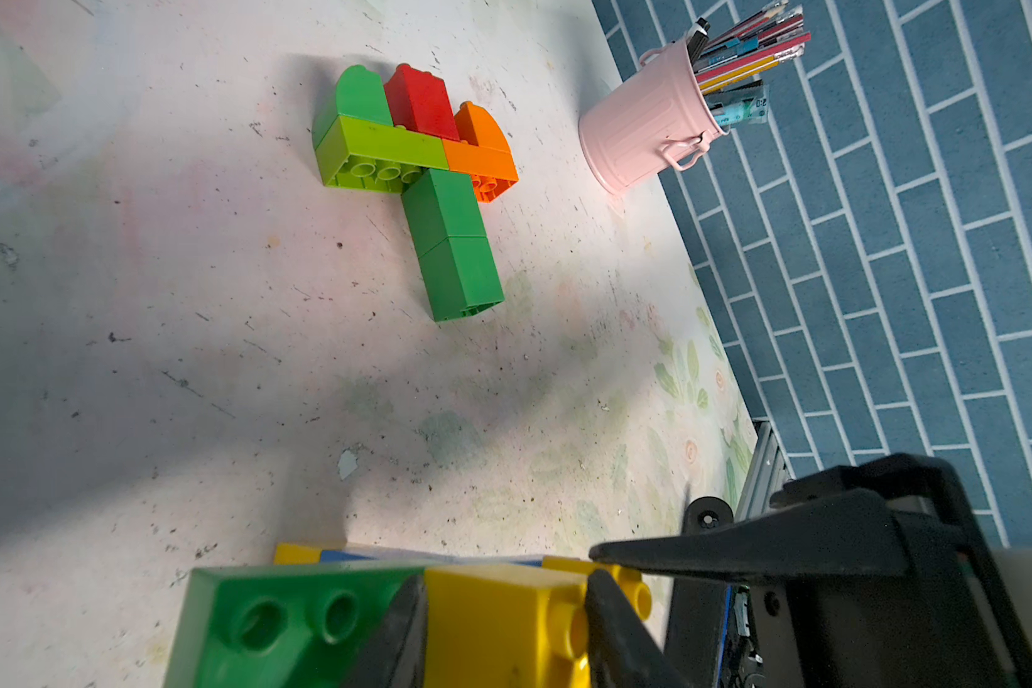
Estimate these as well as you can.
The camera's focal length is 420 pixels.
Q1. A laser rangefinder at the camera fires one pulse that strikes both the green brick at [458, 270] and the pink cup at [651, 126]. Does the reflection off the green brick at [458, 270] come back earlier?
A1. yes

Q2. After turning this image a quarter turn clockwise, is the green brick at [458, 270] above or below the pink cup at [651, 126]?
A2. above

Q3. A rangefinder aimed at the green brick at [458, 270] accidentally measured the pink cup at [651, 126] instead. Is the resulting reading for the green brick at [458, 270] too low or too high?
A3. too high

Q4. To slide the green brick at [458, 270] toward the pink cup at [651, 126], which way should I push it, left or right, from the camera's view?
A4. right

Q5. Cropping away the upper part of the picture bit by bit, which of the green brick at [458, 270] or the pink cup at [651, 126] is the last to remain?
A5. the green brick

